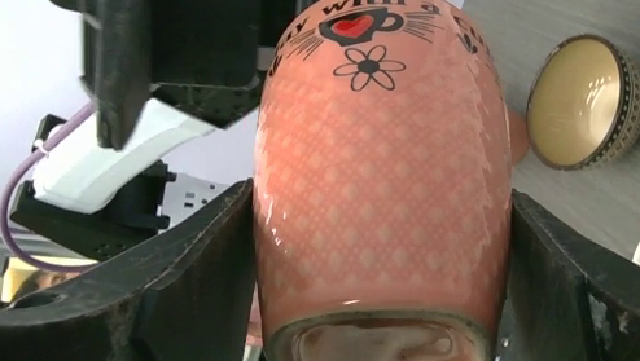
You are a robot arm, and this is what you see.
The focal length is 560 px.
(1) Which object has the greater depth, the point at <457, 47> or the point at <16, 152>?
Solution: the point at <16, 152>
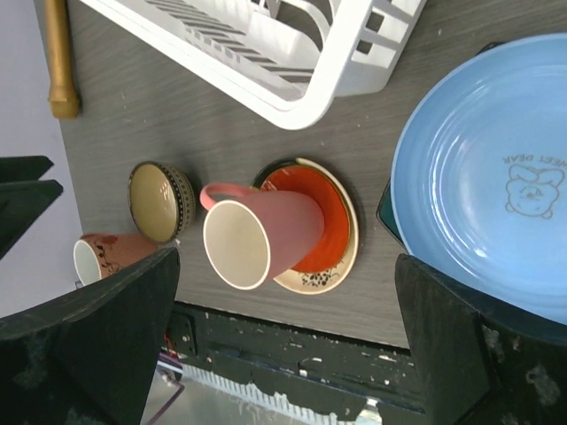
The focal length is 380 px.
(2) Which object has the greater depth, the point at <156, 93> or the point at <317, 209>?
Solution: the point at <156, 93>
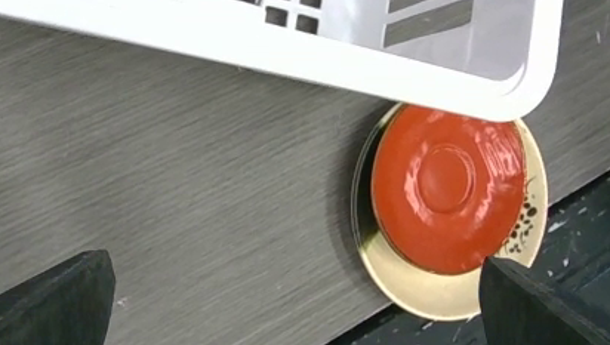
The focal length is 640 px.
(3) Which object has the greater depth, the point at <403, 136> or the point at <594, 135>?
Solution: the point at <594, 135>
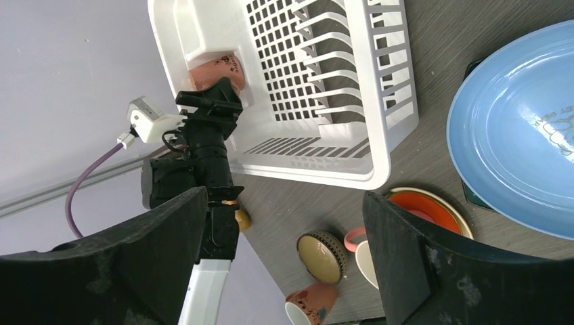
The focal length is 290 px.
(4) Which object has the greater depth, the point at <406, 49> or the point at <297, 147>?
Solution: the point at <297, 147>
